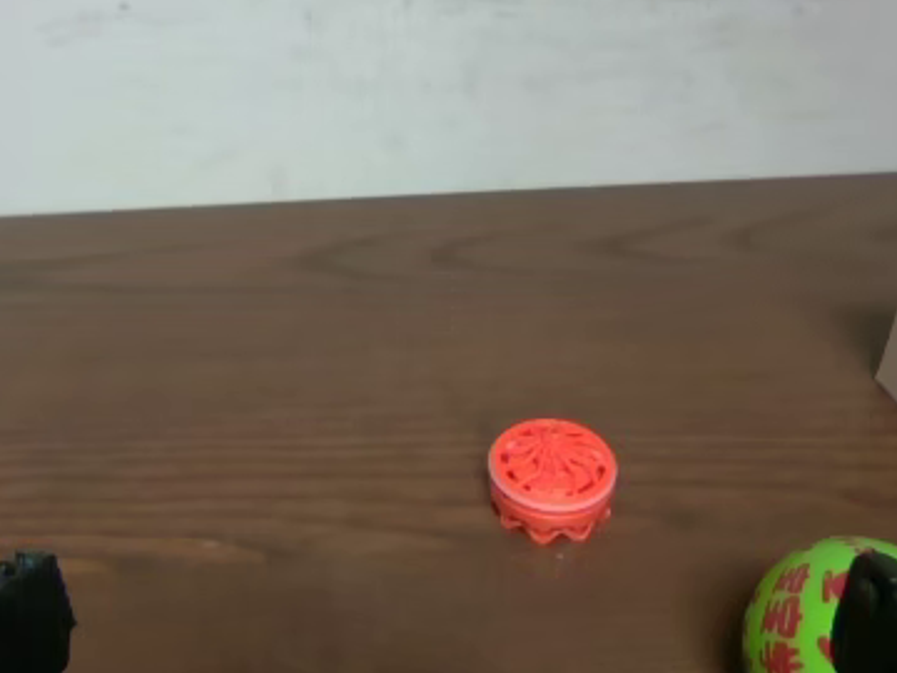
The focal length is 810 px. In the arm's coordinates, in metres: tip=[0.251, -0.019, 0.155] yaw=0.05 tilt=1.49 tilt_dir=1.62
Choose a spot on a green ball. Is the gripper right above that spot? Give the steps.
Green ball: at (793, 604)
Going straight down, the gripper lands: below the picture
Error right in the picture ≈ 0.103 m
Error up in the picture ≈ 0.092 m
Picture right, in the arm's axes = (cos(yaw), sin(yaw)) = (cos(0.05), sin(0.05)) = (0.999, 0.050)
Picture up, in the arm's axes = (-sin(yaw), cos(yaw)) = (-0.050, 0.999)
Move = error right * picture right + error up * picture up = 0.103 * (0.999, 0.050) + 0.092 * (-0.050, 0.999) = (0.098, 0.097) m
New position = tip + move = (0.251, -0.019) + (0.098, 0.097) = (0.349, 0.078) m
Distance to move = sqrt(0.098^2 + 0.097^2) = 0.138 m
Lined up (within 0.02 m)? 0.138 >= 0.02, so no
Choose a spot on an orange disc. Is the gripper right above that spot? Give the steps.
Orange disc: at (549, 459)
Going straight down, the gripper lands: below the picture
Error right in the picture ≈ 0.045 m
Error up in the picture ≈ 0.190 m
Picture right, in the arm's axes = (cos(yaw), sin(yaw)) = (cos(0.05), sin(0.05)) = (0.999, 0.050)
Picture up, in the arm's axes = (-sin(yaw), cos(yaw)) = (-0.050, 0.999)
Move = error right * picture right + error up * picture up = 0.045 * (0.999, 0.050) + 0.190 * (-0.050, 0.999) = (0.035, 0.192) m
New position = tip + move = (0.251, -0.019) + (0.035, 0.192) = (0.286, 0.173) m
Distance to move = sqrt(0.035^2 + 0.192^2) = 0.195 m
Lined up (within 0.02 m)? 0.195 >= 0.02, so no
